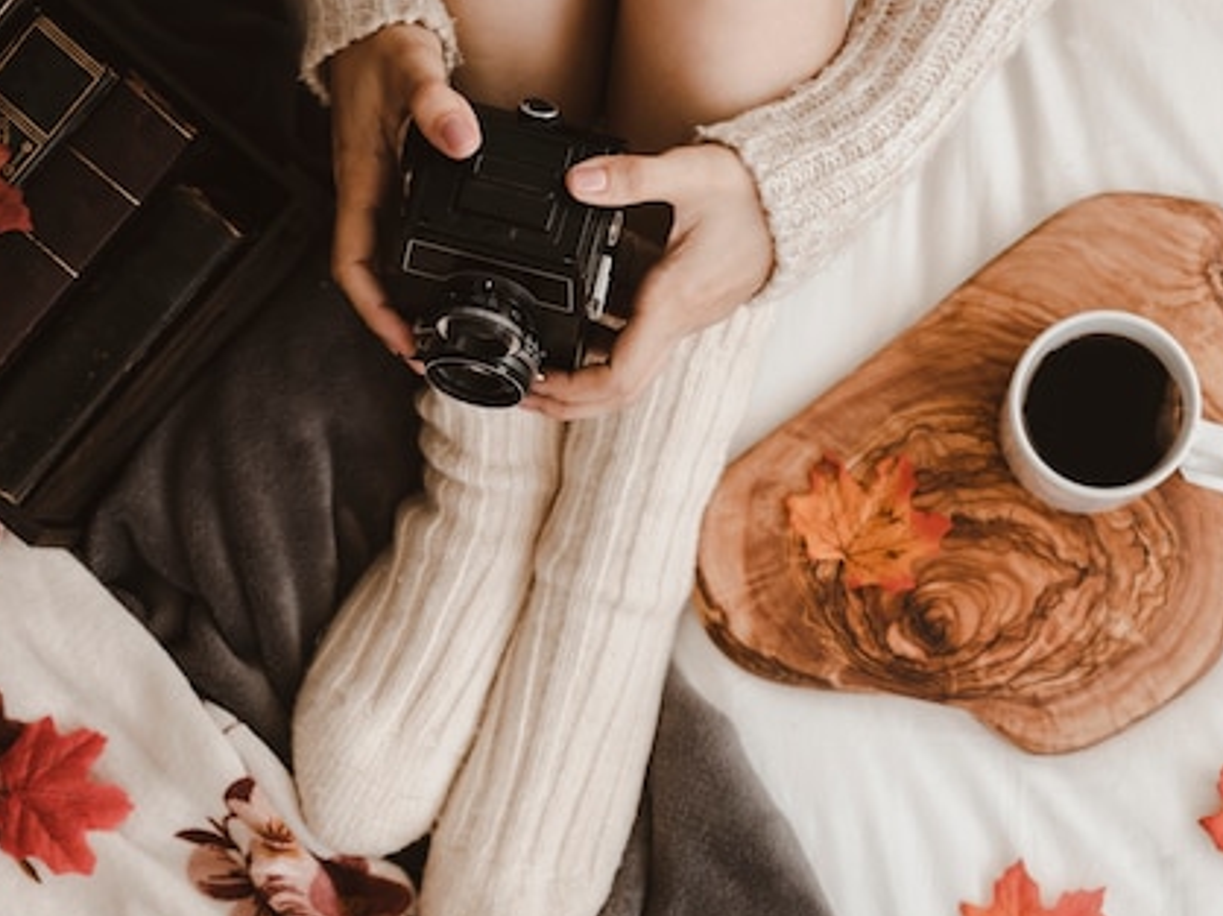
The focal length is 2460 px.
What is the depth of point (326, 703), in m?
1.229
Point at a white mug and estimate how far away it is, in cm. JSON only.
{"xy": [1116, 417], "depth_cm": 115.6}
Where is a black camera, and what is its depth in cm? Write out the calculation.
Location: (513, 256)
Edges: (484, 405), (542, 100)
Size in the image = √((542 - 484)² + (405 - 100)²) = 310 px
True size ≈ 13.0 cm
Distance from the camera = focal length · true size / size in the image = 2460 · 13.0 / 310 = 103.2 cm
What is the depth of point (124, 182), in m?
1.186
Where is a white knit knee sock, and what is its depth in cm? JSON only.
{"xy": [580, 677], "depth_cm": 121.7}
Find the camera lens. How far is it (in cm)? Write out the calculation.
Location: (481, 343)
Edges: (457, 279), (504, 405)
Size in the image = √((504 - 457)² + (405 - 279)²) = 134 px
True size ≈ 5.6 cm
Distance from the camera = focal length · true size / size in the image = 2460 · 5.6 / 134 = 102.8 cm
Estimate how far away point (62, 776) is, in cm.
122.1
